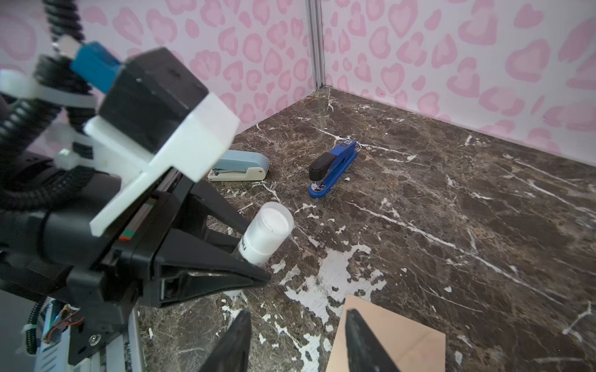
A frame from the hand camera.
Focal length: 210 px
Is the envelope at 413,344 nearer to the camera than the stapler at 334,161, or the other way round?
The envelope.
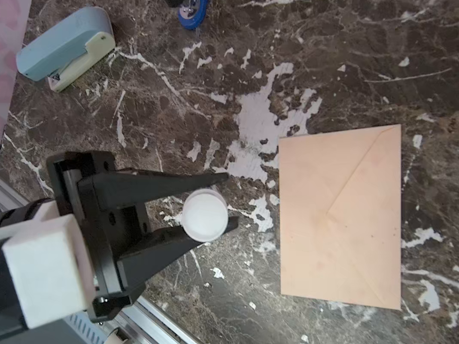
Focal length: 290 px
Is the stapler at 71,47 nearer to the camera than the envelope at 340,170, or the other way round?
The envelope.
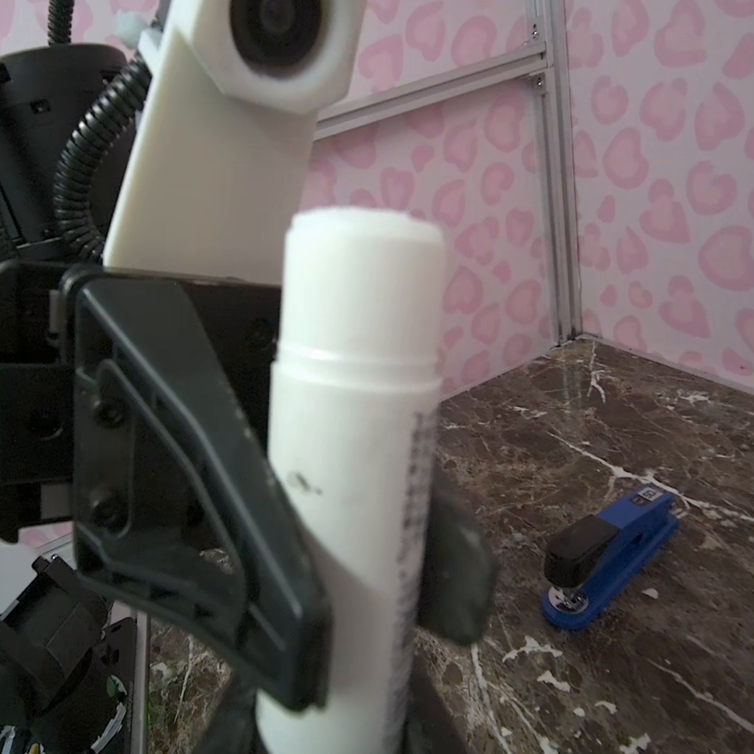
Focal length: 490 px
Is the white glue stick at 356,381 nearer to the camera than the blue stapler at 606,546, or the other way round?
The white glue stick.
